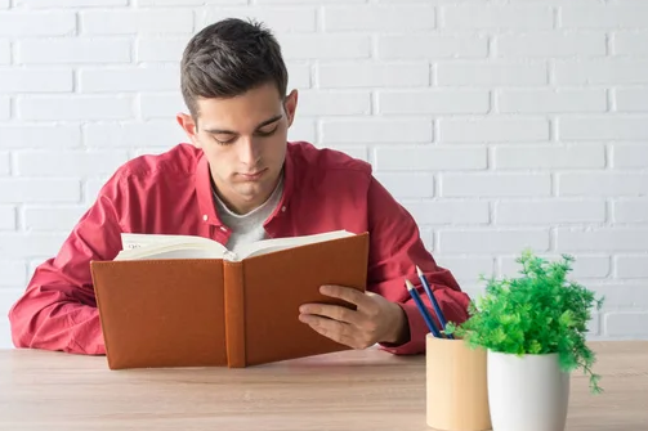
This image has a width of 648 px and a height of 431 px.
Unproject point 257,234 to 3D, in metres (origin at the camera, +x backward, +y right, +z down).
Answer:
(-2.07, -0.14, 0.04)

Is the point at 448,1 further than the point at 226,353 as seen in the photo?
Yes

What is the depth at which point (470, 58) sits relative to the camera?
288 cm

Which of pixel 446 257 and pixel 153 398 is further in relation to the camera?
pixel 446 257

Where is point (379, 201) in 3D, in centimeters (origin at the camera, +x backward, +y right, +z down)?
(-209, 12, -3)

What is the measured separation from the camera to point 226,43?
1.93 meters

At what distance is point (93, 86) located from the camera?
2.86 m

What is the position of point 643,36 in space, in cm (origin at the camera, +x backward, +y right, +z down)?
(-291, 94, -52)

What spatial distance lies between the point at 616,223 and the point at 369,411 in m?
1.84

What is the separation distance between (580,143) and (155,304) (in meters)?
1.74

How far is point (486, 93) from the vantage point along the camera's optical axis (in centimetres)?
289

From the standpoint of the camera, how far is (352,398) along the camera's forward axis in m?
1.38

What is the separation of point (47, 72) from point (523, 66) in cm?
139

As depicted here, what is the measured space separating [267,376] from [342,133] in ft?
4.69

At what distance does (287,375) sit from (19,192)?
1.61m

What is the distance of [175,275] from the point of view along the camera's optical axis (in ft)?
4.97

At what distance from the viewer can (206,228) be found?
2051 millimetres

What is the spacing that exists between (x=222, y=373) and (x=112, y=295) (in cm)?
21

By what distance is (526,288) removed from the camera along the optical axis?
1.10m

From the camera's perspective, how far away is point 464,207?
2906 mm

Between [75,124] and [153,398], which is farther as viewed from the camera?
[75,124]
